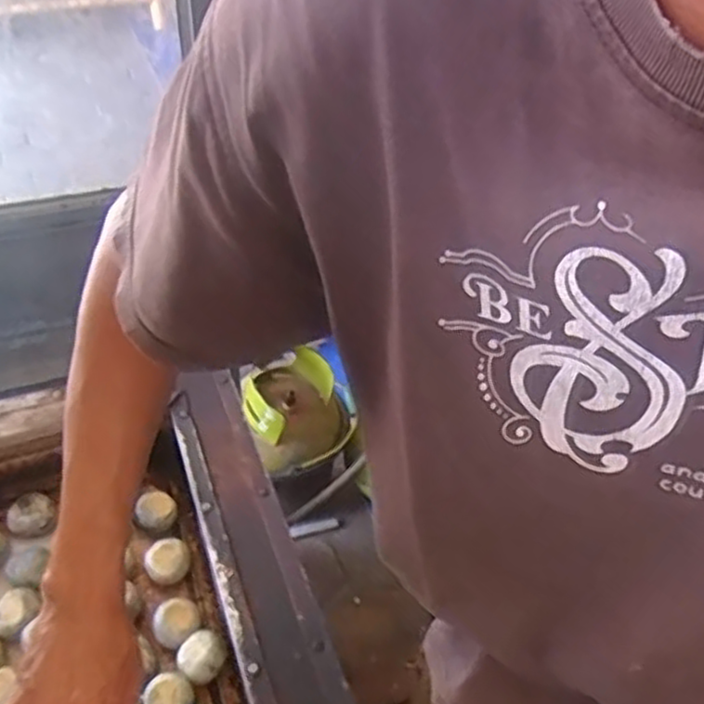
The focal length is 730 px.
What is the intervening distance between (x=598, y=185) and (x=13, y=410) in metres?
0.656

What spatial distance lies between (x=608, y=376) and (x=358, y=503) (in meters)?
1.490

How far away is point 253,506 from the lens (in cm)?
64.0

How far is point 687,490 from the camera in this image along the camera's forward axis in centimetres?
28.6

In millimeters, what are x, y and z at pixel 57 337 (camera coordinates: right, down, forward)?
(-417, -20, 1035)

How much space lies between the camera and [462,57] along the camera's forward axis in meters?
0.227

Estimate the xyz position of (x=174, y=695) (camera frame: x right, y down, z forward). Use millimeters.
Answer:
(-142, 275, 587)

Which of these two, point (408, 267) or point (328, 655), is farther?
point (328, 655)

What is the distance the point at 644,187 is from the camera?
0.216 m

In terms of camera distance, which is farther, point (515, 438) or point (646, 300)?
point (515, 438)

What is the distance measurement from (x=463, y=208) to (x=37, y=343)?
0.925 metres

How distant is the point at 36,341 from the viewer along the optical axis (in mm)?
1034

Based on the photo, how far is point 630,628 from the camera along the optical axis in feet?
1.054

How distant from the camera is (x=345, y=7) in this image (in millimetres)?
231

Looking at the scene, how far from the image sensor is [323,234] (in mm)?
282

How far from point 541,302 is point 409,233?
53 millimetres

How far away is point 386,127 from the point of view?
0.804 feet

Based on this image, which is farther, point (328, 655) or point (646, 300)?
point (328, 655)

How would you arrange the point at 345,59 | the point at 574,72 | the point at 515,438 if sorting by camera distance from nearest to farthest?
the point at 574,72 → the point at 345,59 → the point at 515,438

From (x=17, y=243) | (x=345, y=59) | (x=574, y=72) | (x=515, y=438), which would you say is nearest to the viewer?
(x=574, y=72)

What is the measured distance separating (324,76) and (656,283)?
126 mm

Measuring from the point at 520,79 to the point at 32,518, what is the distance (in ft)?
2.076

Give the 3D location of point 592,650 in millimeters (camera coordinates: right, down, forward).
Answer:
(113, 141, 345)
